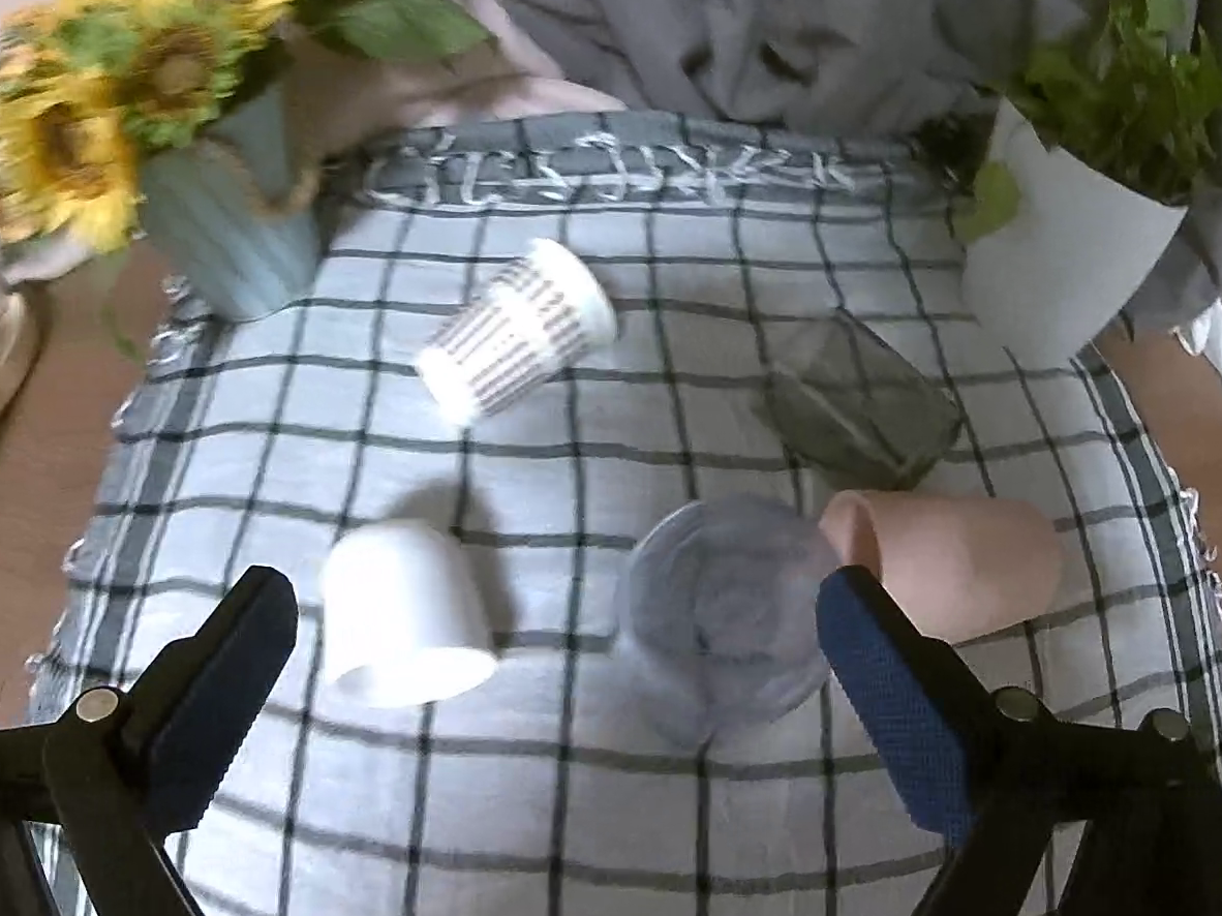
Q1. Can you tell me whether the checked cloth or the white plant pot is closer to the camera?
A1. The checked cloth

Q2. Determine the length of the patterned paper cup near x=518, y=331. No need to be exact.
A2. Approximately 10 cm

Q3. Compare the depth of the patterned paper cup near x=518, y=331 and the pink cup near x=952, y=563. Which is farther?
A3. The patterned paper cup

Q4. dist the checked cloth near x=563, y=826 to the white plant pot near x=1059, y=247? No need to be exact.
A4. Approximately 39 cm

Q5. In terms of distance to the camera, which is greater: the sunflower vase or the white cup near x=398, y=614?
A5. The sunflower vase

